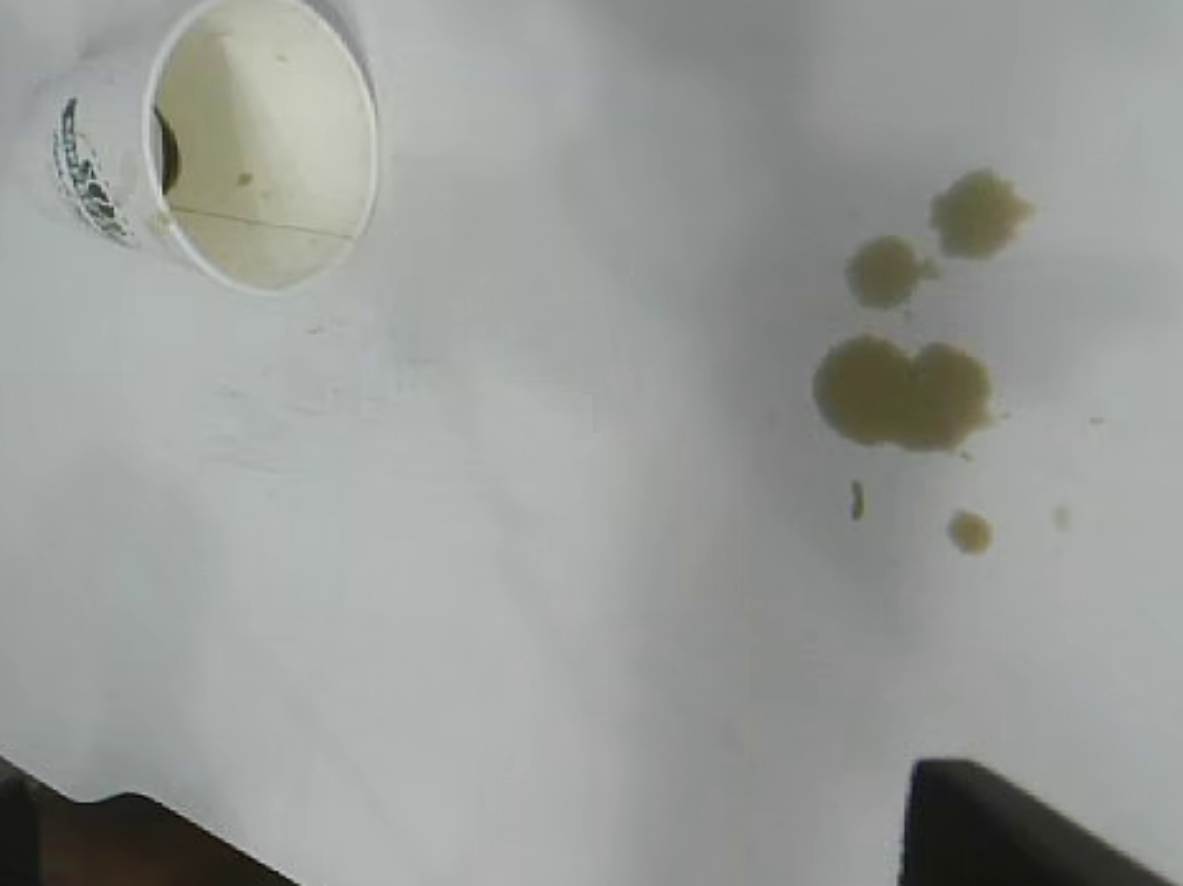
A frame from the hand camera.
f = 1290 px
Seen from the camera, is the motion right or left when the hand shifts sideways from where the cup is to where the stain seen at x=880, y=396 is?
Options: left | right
right
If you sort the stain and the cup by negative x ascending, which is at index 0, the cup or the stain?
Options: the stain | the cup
the stain
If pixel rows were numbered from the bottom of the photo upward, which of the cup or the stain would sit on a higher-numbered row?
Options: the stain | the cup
the cup
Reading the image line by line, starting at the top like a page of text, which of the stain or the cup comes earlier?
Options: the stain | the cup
the cup
